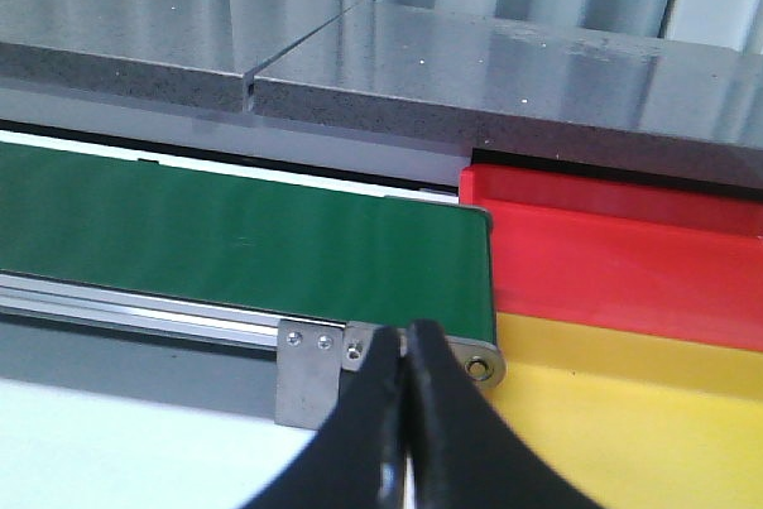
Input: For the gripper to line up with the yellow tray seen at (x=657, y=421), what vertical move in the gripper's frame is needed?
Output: 0.178 m down
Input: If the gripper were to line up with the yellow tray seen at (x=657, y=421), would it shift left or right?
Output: Right
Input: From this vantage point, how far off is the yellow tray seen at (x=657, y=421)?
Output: 0.367 m
